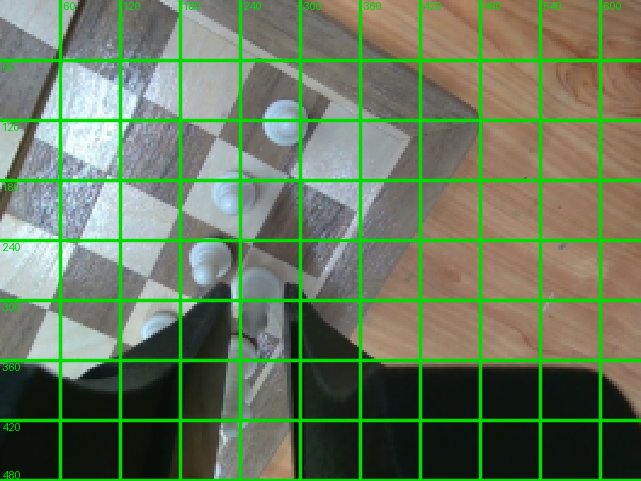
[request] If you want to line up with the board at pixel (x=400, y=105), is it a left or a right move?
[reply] right
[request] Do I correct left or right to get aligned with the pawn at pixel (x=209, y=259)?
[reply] left
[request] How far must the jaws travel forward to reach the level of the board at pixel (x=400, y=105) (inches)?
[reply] 2
